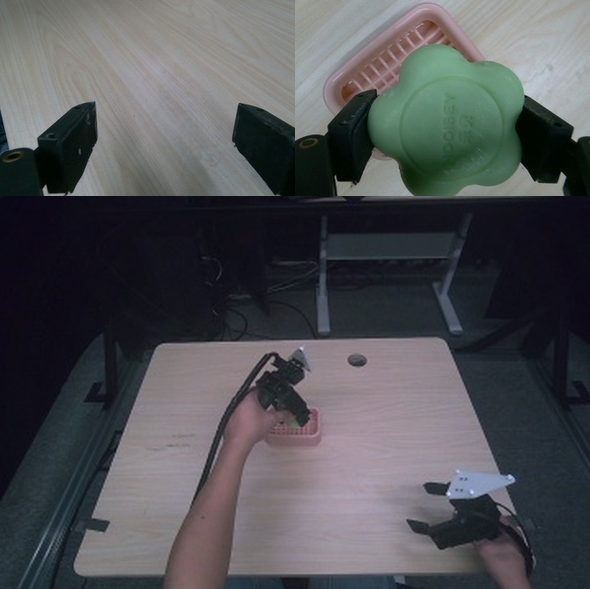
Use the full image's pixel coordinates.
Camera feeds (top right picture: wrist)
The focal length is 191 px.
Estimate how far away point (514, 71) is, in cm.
19.1
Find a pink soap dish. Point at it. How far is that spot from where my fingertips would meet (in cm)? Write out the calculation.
Where the fingertips would meet: at (440, 101), depth ≈ 11.2 cm
Pink soap dish: at (381, 68), depth ≈ 16.7 cm
Forward = object depth − fingertip depth = 16.7 − 11.2 = 5.5 cm
Right of the fingertips ≈ -4.6 cm
Down from the fingertips ≈ -2.6 cm
Straight-line distance = √(forward² + right² + down²) = √(5.5² + (-4.6)² + (-2.6)²) = 7.6 cm
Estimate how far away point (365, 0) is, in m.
0.180
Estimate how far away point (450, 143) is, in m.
0.072
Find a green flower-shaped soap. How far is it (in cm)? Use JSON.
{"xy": [446, 124], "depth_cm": 7.1}
